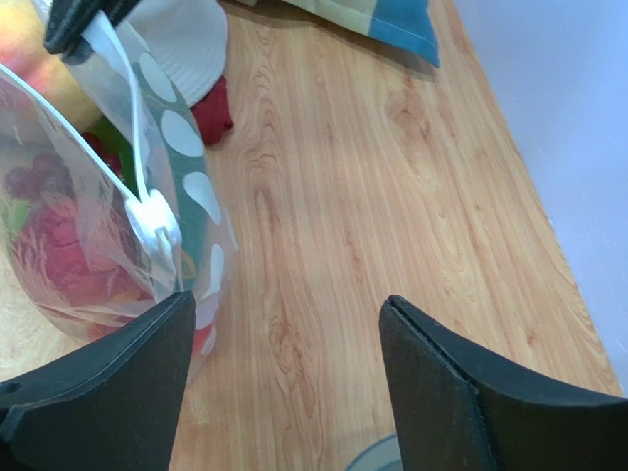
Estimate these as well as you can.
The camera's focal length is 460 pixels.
**The hat near column 181, row 25 is how far from the camera (inches)? Number only.**
16.0

**teleop check: sideways distance from claw to the hat near column 181, row 25 (inches)? Number only. Count right as positive.**
-3.6

